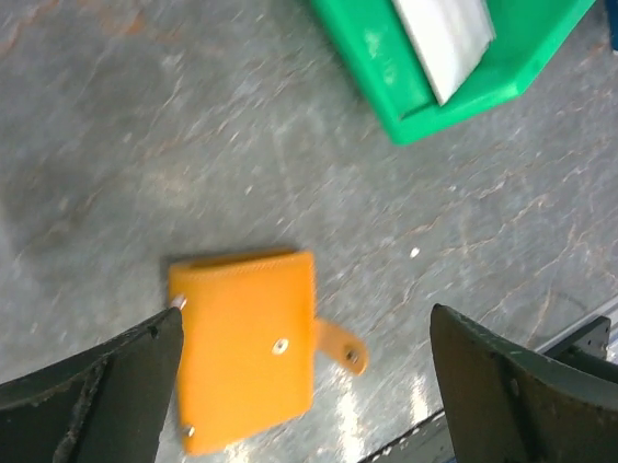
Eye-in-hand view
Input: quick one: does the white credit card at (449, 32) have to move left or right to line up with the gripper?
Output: left
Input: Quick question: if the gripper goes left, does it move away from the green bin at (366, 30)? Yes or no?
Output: yes
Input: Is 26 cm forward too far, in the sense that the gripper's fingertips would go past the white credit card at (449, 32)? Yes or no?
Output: yes
